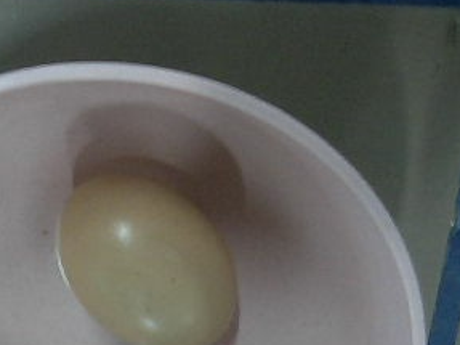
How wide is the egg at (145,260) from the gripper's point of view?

Around 5.6 cm across.

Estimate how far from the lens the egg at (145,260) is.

Roughly 19.4 cm from the viewpoint.

